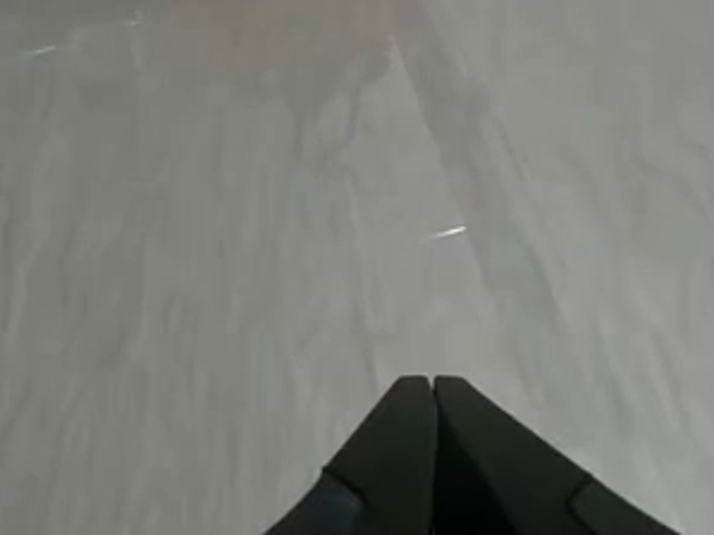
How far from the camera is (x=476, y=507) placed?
0.077 m

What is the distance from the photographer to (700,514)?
5.77 inches

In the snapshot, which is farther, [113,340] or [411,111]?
[411,111]

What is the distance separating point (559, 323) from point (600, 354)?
0.012m

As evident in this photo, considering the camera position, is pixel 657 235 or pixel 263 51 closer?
pixel 657 235

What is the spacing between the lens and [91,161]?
0.869ft

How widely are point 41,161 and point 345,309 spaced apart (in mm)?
138

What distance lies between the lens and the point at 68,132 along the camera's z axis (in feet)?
0.915

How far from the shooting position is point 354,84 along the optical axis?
261 mm

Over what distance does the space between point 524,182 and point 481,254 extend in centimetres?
2.8

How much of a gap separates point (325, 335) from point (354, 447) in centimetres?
11.4

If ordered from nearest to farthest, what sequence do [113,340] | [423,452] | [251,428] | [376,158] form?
[423,452], [251,428], [113,340], [376,158]

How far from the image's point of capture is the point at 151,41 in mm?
309

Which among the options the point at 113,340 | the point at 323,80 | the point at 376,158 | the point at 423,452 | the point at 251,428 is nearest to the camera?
the point at 423,452

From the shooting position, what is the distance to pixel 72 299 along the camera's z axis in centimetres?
22.2

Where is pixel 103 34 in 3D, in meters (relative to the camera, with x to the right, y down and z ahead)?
(-0.105, -0.097, 0.321)

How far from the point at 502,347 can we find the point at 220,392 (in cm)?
6.9

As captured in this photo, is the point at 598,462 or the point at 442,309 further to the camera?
the point at 442,309

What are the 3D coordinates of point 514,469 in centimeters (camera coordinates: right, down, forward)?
(1.5, 2.0, 7.5)

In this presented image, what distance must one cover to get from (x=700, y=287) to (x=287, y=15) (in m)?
0.191

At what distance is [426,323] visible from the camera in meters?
0.190

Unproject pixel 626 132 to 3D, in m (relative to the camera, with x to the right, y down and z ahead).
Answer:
(0.077, -0.038, 0.218)

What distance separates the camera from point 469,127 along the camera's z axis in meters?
0.235
